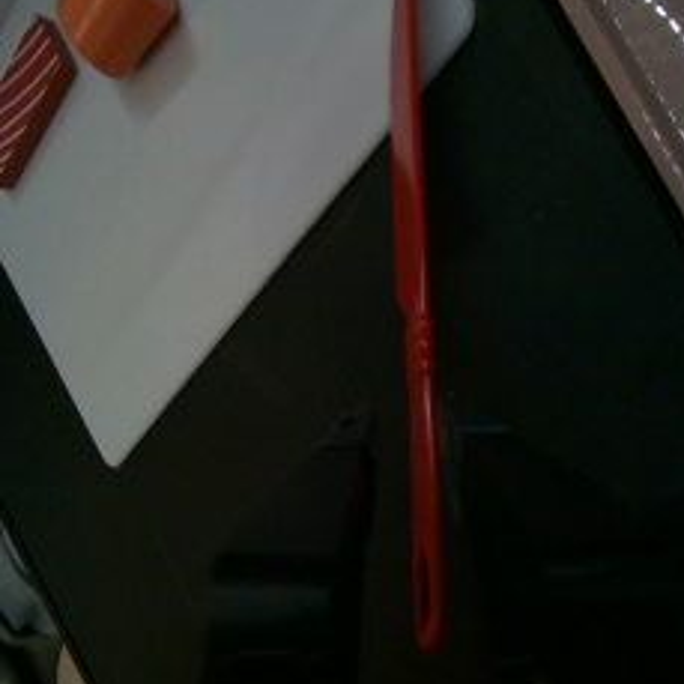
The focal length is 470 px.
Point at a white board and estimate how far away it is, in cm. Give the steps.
Pixel: (225, 225)
Edge pixels: (74, 83), (286, 254)
Span in pixels = sqrt((286 - 74)^2 + (254 - 83)^2) = 272 px
Actual span: about 14.2 cm
Distance from the camera = focal length * actual span / span in pixels = 470 * 14.2 / 272 = 24.5 cm
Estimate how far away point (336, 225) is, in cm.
21.0
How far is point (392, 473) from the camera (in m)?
0.213
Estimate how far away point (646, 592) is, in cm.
7.2
